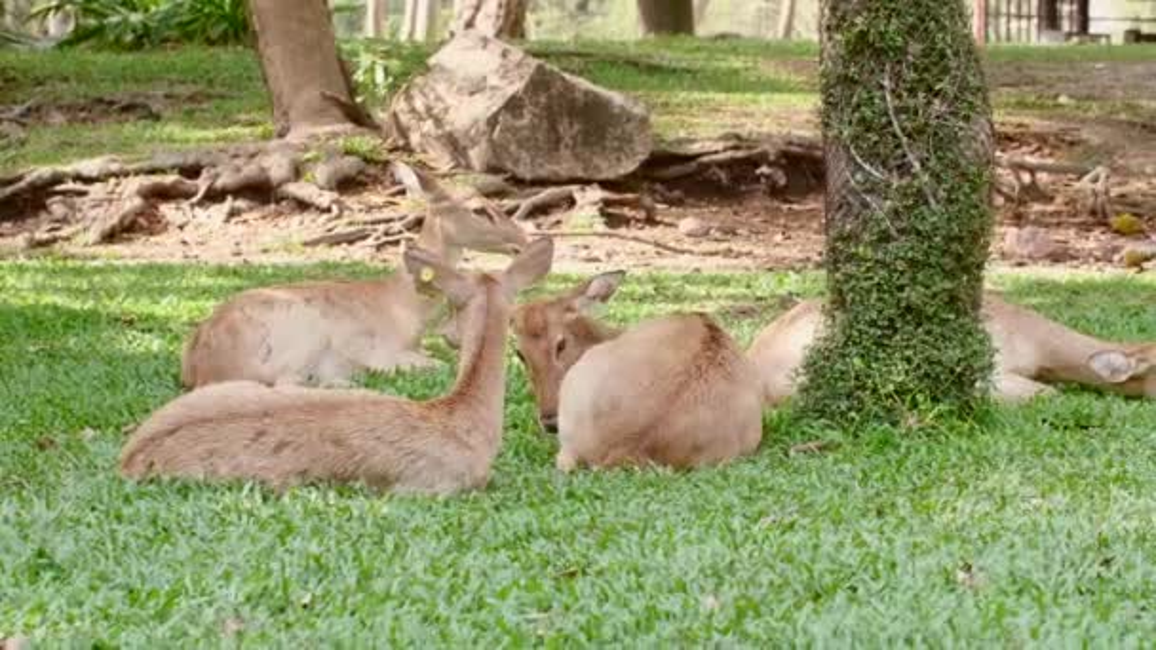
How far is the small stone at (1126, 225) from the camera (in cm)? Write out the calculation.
Edge pixels: (1108, 224), (1143, 224)
Real span: about 26.4 cm
Span in pixels = 1143 - 1108 = 35 px
Focal length: about 2240 px
Distance = focal length * real span / span in pixels = 2240 * 26.4 / 35 = 1689.6 cm
